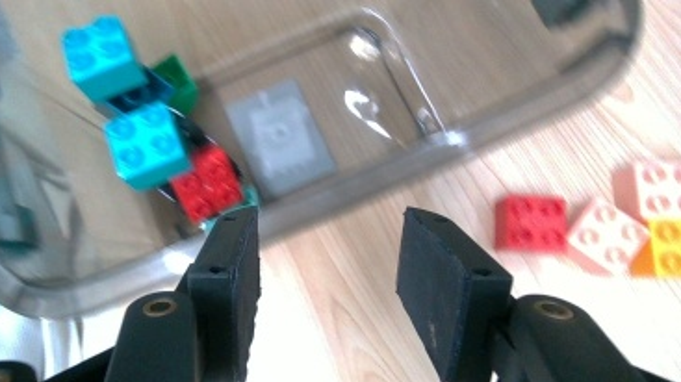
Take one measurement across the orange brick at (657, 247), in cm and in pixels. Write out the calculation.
Actual span ≈ 2.9 cm
Opposite edges: (657, 221), (657, 275)
Apparent span = 275 - 221 = 54 px
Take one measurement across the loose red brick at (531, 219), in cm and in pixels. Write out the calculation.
Actual span ≈ 3.3 cm
Opposite edges: (531, 193), (531, 251)
Apparent span = 251 - 193 = 58 px
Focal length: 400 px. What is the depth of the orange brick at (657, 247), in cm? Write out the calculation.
Depth = focal length * actual span / apparent span = 400 * 2.9 / 54 = 21.5 cm
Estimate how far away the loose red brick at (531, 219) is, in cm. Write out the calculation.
Depth = focal length * actual span / apparent span = 400 * 3.3 / 58 = 22.8 cm
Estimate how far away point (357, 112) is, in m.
0.264
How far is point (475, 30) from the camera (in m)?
0.267
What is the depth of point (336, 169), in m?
0.258
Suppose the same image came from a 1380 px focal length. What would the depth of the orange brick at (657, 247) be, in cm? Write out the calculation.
Depth = focal length * actual span / apparent span = 1380 * 2.9 / 54 = 74.1 cm
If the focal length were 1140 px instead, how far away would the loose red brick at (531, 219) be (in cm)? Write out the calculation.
Depth = focal length * actual span / apparent span = 1140 * 3.3 / 58 = 64.9 cm
